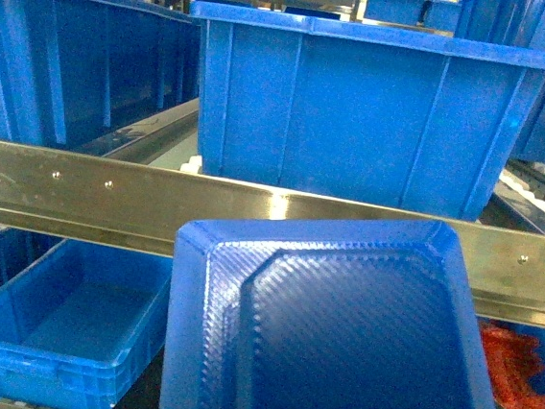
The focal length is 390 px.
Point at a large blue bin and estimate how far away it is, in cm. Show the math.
Position in the image: (383, 115)
Endpoints: (202, 86), (516, 137)
Size in pixels = sqrt((516 - 202)^2 + (137 - 86)^2) = 318 px
Real size: about 30.6 cm
Depth = focal length * real size / size in pixels = 390 * 30.6 / 318 = 37.5 cm
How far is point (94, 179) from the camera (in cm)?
37.3
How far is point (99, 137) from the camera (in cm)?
44.2
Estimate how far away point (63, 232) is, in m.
0.40
